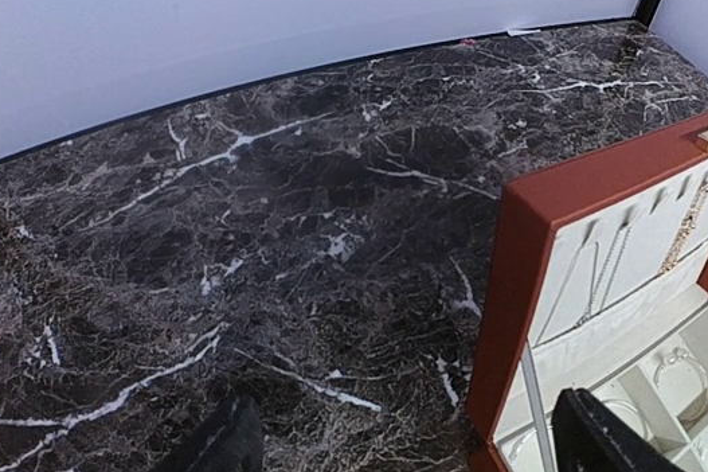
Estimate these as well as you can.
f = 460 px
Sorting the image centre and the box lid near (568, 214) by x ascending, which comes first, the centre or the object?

the centre

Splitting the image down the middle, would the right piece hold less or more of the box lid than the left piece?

more

